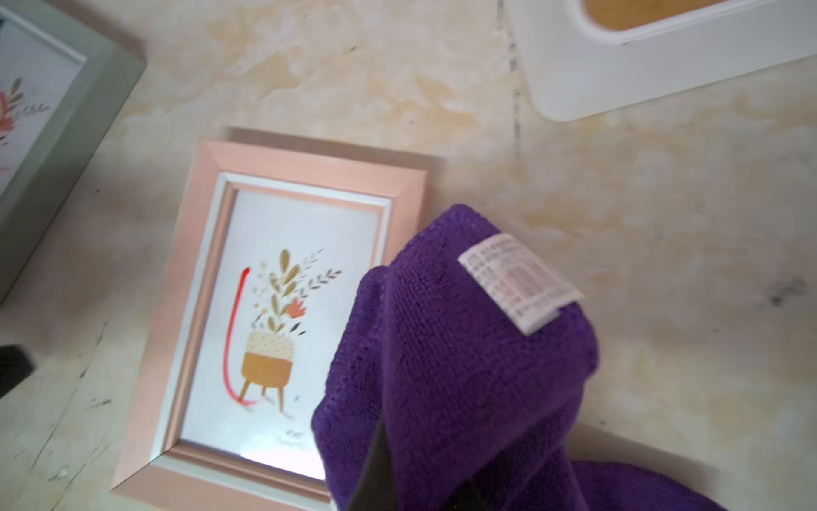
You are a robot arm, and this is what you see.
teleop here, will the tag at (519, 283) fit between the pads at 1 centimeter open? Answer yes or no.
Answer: No.
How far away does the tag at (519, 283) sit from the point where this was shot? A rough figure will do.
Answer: 0.07 meters or so.
